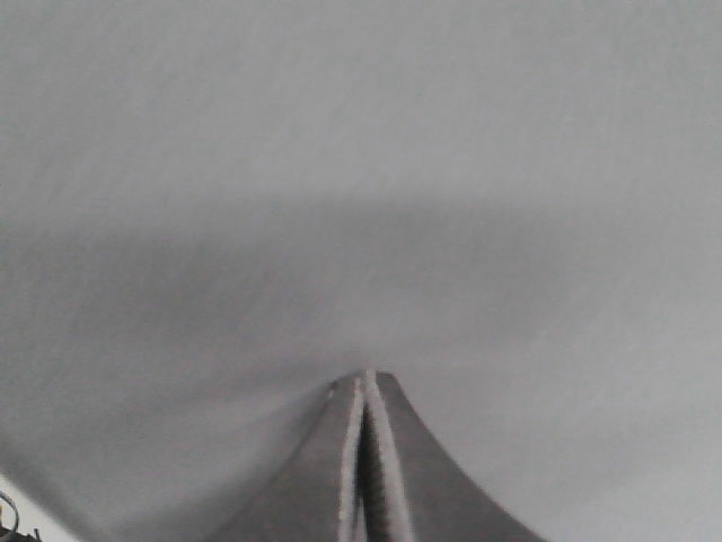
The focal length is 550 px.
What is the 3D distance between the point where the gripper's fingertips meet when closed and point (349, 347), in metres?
0.014

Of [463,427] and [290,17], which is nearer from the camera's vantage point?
[290,17]

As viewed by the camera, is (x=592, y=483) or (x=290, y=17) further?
(x=592, y=483)

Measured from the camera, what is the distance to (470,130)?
107 millimetres

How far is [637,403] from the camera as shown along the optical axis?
137 millimetres

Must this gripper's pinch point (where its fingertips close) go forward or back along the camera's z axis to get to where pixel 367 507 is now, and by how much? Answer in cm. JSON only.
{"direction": "back", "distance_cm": 3.3}

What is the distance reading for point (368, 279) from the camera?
0.372 ft

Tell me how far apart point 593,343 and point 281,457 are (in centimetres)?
7.6

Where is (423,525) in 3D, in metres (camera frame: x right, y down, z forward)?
(0.007, 0.031, 0.064)

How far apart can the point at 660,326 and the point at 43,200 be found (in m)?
0.133

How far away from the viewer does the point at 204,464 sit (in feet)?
0.402

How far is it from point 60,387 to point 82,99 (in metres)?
0.056

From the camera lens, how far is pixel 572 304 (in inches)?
4.91

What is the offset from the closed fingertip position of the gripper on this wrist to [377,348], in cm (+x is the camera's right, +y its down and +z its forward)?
(0.2, -1.3, 0.2)

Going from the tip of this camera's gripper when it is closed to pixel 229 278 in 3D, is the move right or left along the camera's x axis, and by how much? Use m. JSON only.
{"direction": "left", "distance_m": 0.027}

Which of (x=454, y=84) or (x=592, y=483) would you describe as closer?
(x=454, y=84)

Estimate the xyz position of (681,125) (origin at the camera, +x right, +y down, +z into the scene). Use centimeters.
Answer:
(6.5, -2.8, 11.5)

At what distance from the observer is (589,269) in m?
0.122

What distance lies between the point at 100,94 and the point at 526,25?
0.252ft

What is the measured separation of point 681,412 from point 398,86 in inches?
4.22

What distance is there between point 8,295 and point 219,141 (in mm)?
48

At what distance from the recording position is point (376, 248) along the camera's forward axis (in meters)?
0.112

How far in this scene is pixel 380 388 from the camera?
0.342 feet

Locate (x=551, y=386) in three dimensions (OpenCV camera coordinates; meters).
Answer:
(0.044, 0.030, 0.132)

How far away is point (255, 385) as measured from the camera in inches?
4.63
